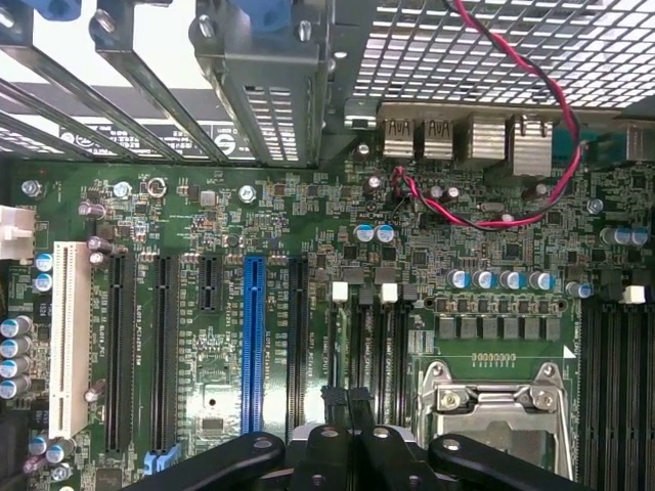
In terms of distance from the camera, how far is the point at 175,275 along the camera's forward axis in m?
0.188

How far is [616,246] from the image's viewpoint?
0.655 ft

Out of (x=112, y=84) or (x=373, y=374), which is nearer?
(x=112, y=84)

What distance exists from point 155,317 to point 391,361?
0.370ft

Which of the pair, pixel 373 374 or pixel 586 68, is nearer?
pixel 586 68

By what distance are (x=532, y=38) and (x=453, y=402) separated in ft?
0.503

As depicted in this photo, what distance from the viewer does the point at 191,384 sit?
0.189 meters

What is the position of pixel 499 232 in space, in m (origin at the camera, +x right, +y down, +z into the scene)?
(0.085, -0.009, 0.197)

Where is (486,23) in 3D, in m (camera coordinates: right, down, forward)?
(0.041, -0.059, 0.103)

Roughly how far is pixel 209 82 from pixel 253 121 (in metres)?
0.027

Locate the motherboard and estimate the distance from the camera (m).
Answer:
[257,219], 0.191 m

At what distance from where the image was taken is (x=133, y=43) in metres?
0.085

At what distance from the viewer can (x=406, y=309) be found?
182 millimetres

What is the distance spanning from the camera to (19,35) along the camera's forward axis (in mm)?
83

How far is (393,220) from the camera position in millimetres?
194

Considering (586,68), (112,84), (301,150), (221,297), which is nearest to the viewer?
(112,84)

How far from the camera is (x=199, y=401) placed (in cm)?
18.9

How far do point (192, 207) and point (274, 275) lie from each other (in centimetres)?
5.0
